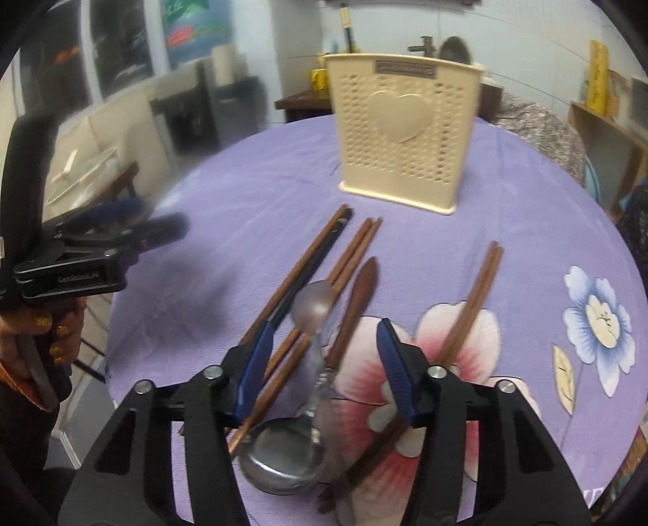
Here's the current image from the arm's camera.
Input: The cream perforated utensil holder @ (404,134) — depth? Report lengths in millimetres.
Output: Maybe 196 mm.
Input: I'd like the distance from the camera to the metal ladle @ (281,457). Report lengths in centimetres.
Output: The depth is 9.4 cm.
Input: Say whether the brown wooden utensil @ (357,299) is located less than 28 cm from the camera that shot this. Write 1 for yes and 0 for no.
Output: 1
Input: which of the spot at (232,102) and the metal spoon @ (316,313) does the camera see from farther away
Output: The spot at (232,102) is further.
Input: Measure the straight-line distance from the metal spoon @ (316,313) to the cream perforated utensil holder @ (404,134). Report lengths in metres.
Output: Approximately 0.172 m.
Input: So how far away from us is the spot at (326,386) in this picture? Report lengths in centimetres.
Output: 13.5 cm from the camera.
